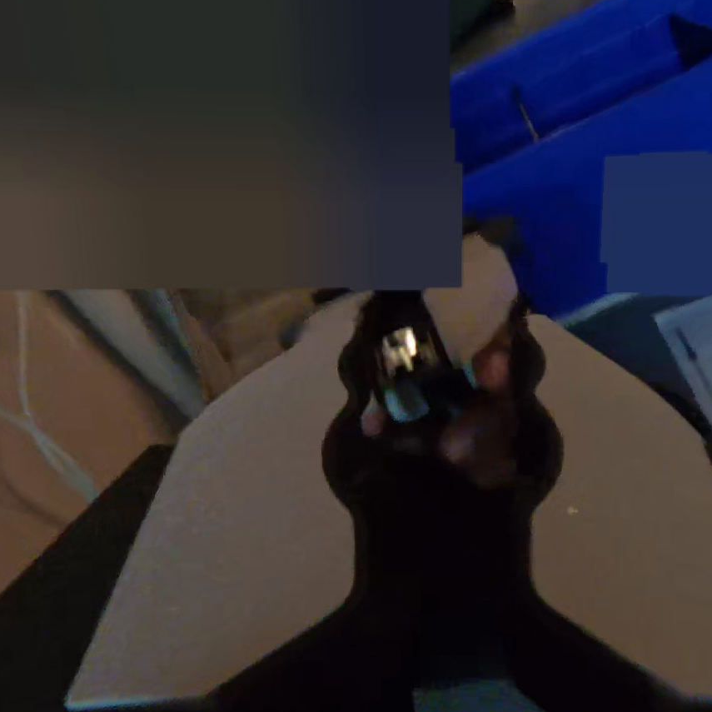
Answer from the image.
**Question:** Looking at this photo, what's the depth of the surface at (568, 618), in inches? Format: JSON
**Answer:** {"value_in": 2.6}

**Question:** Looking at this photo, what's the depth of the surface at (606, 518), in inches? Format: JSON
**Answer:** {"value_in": 3.0}

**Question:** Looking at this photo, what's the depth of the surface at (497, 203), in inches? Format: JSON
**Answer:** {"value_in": 12.7}

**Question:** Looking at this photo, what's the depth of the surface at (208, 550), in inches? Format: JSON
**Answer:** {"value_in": 3.1}

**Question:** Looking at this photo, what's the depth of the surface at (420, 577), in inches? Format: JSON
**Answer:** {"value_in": 10.3}

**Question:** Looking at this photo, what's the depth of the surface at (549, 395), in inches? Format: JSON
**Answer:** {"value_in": 3.9}

